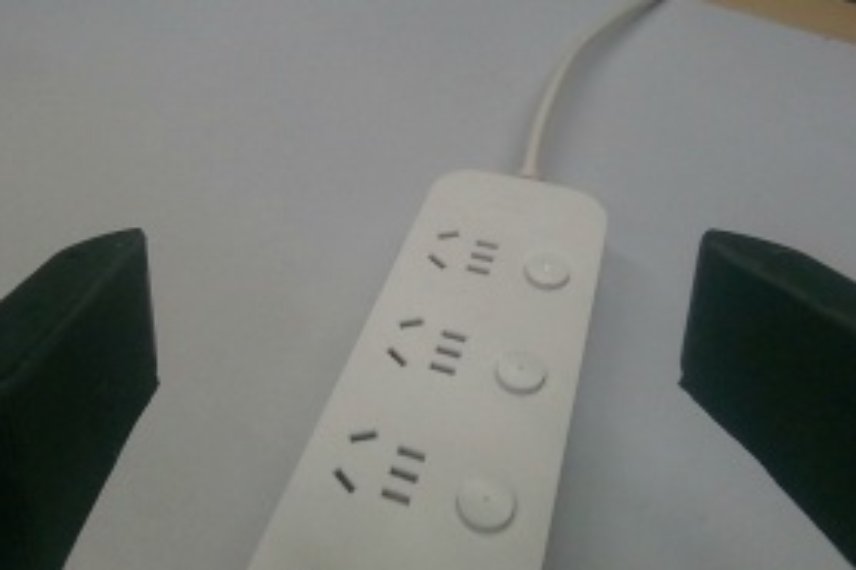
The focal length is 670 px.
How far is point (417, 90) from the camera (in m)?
0.363
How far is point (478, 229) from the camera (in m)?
0.241
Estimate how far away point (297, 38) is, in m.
0.411
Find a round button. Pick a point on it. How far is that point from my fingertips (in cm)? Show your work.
Where the fingertips would meet: at (396, 260), depth ~ 11.2 cm
Round button: at (488, 503), depth ~ 16.8 cm
Ahead = object depth - fingertip depth = 16.8 - 11.2 = 5.6 cm
Right of the fingertips ~ 2.7 cm
Down from the fingertips ~ 6.5 cm
Straight-line distance = sqrt(ahead**2 + right**2 + down**2) = sqrt(5.6**2 + 2.7**2 + 6.5**2) = 9.0 cm
